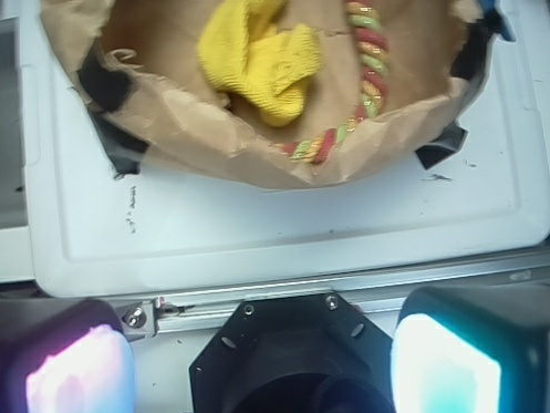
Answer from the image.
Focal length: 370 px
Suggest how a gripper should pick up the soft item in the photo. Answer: Pinch a raised fold and lift gently.
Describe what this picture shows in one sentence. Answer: A robot's gripper with glowing fingertips faces a brown paper container on a white plastic surface, with a yellow cloth and a twisted red, green and gold rope-like item inside the container.
Give me the range from the camera to the yellow cloth at pixel column 258, row 48. Answer: 253 mm
Determine the distance from the yellow cloth at pixel column 258, row 48 to the spot at column 489, row 6. Answer: 144 mm
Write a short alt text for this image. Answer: Gripper view of a yellow cloth and a multicoloured twisted cord in a paper-lined container.
